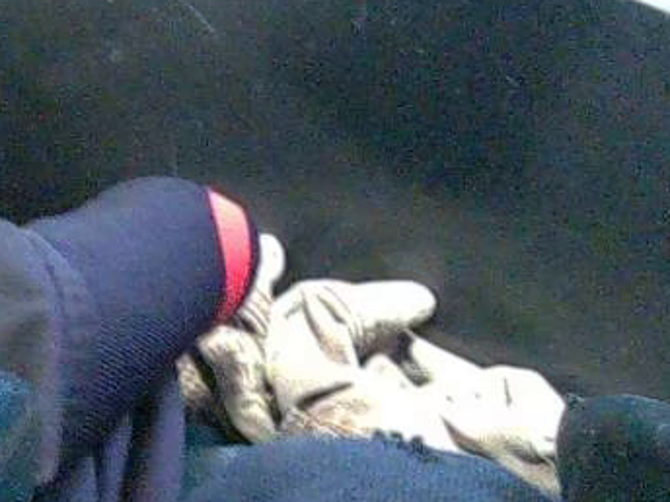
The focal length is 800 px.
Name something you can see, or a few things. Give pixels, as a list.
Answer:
- red band [232,250]

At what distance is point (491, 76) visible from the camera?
0.237 m

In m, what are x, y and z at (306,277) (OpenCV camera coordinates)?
(-0.010, 0.010, 0.283)

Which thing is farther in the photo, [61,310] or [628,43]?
[628,43]

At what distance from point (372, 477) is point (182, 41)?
164 mm

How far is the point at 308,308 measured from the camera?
0.261 m

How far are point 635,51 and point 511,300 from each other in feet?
0.289

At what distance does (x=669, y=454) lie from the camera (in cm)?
8.0

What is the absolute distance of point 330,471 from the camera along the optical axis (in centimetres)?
10.5

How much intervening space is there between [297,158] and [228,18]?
5.4 cm

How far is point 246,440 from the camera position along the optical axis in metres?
0.232

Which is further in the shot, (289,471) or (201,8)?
(201,8)

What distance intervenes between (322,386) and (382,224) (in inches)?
2.50

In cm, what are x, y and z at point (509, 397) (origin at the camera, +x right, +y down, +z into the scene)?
(5.7, 4.9, 26.7)

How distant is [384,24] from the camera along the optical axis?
0.233 metres

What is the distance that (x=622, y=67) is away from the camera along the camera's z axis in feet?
0.733

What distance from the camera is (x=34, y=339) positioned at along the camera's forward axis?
0.141 metres

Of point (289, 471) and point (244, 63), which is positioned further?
point (244, 63)
